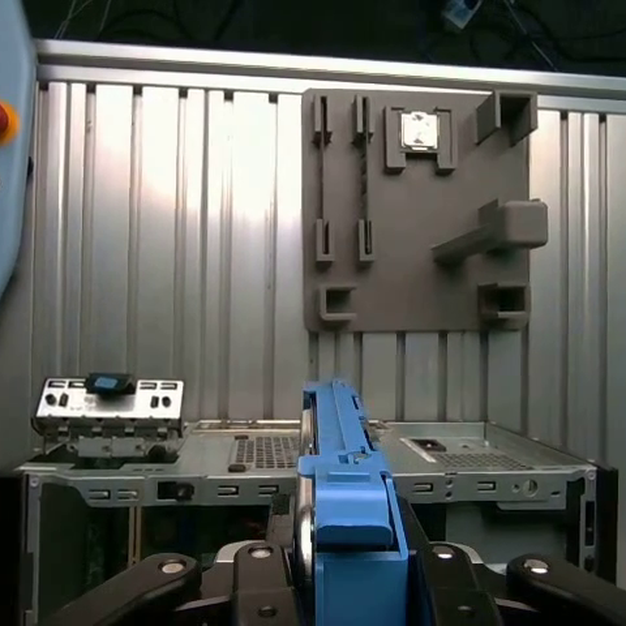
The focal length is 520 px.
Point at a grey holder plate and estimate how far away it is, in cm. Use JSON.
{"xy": [387, 201], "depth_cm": 46.5}
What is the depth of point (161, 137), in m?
0.455
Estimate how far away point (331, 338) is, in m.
0.465
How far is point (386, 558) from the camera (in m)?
0.111
